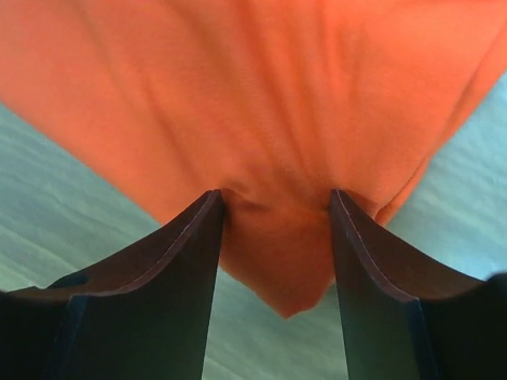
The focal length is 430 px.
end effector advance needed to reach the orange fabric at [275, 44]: 0.043 metres
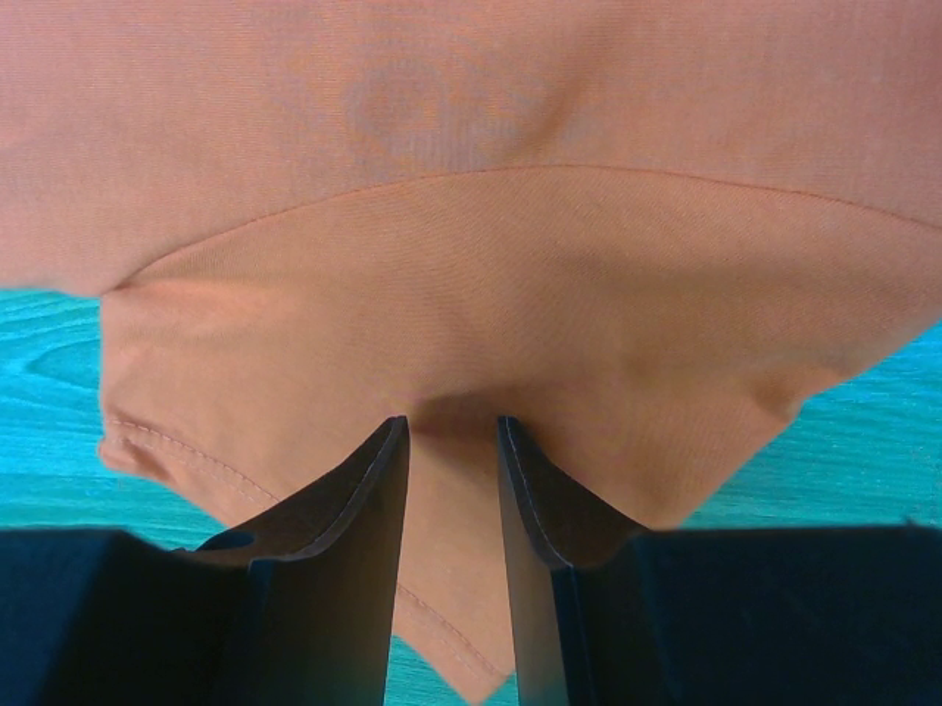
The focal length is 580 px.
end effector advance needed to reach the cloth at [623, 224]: 0.018 metres
